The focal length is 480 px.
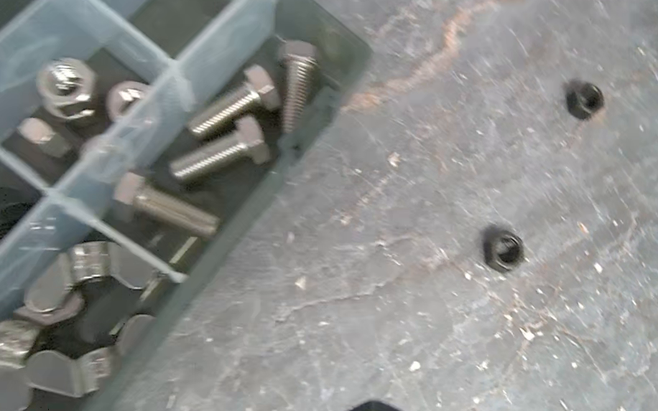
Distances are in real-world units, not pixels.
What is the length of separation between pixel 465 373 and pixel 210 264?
0.498ft

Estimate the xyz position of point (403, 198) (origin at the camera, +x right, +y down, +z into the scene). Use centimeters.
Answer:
(4.6, -0.4, 28.7)

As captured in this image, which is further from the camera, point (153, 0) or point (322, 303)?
point (153, 0)

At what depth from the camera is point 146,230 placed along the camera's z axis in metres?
0.261

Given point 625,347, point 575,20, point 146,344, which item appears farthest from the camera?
point 575,20

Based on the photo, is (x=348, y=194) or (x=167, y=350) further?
(x=348, y=194)

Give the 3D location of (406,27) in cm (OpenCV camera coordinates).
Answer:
(5.3, -11.1, 31.3)

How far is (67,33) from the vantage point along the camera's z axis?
25.1cm

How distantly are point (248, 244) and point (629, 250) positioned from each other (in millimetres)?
240

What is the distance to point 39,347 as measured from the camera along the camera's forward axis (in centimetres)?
23.9

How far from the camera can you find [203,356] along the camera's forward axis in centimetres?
25.6

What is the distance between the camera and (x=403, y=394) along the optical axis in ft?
0.861

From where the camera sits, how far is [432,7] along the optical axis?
12.57 inches

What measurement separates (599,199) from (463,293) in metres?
0.114

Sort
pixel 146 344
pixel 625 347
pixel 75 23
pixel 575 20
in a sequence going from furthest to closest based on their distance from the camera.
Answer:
pixel 575 20
pixel 625 347
pixel 75 23
pixel 146 344

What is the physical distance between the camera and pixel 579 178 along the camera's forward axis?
304 mm

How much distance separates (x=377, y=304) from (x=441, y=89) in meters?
0.135

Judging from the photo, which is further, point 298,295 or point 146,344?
point 298,295

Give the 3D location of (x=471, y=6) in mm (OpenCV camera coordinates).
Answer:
(101, -129, 323)

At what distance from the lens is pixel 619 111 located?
0.319 meters

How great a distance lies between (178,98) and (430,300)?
0.170 metres

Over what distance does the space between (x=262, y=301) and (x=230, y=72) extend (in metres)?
0.122

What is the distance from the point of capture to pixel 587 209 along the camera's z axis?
29.9 centimetres
